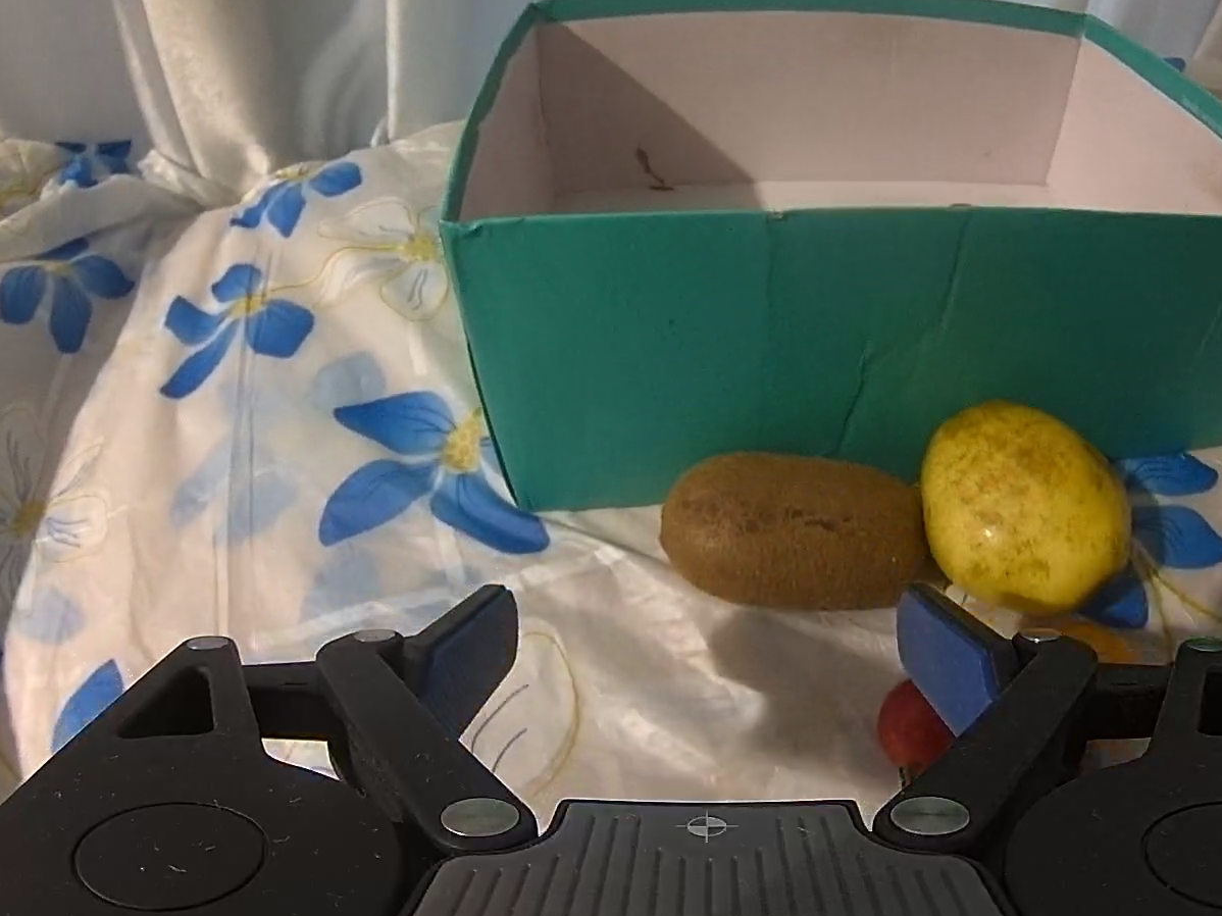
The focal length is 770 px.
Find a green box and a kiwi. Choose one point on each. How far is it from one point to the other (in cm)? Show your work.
Green box: at (732, 218), depth: about 16.7 cm
Kiwi: at (755, 527), depth: about 20.0 cm
Difference in the image plane: about 7.4 cm
Depth difference = 20.0 - 16.7 = 3.3 cm
Straight-line distance = sqrt(difference in the image plane^2 + depth difference^2) = sqrt(7.4^2 + 3.3^2) = 8.1 cm
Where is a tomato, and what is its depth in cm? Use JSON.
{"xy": [914, 739], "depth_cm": 17.1}
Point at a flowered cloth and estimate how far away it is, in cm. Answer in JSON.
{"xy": [171, 407], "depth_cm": 27.4}
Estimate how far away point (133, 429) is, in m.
0.265
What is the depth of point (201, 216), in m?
0.387
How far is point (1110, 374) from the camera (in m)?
0.217
